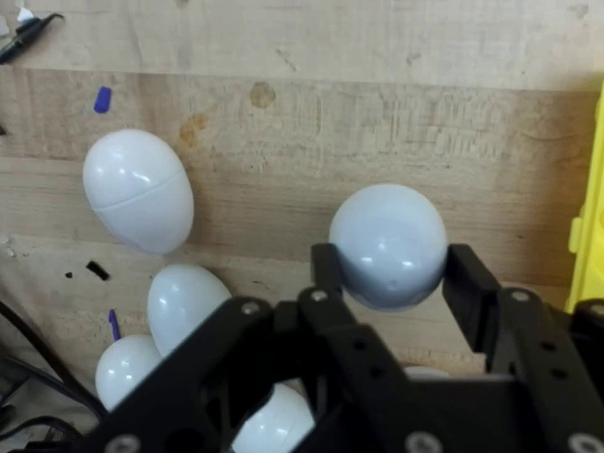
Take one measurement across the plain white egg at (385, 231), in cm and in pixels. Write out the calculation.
True size ≈ 4.7 cm
Endpoints: (369, 186), (412, 307)
Size in the image = √((412 - 369)² + (307 - 186)²) = 128 px
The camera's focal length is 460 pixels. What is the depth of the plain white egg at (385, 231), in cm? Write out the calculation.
Depth = focal length × true size / size in the image = 460 × 4.7 / 128 = 16.9 cm
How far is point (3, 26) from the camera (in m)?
0.227
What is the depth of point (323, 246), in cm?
16.1
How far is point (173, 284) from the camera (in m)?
0.229
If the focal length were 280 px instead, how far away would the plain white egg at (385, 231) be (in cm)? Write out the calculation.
Depth = focal length × true size / size in the image = 280 × 4.7 / 128 = 10.3 cm
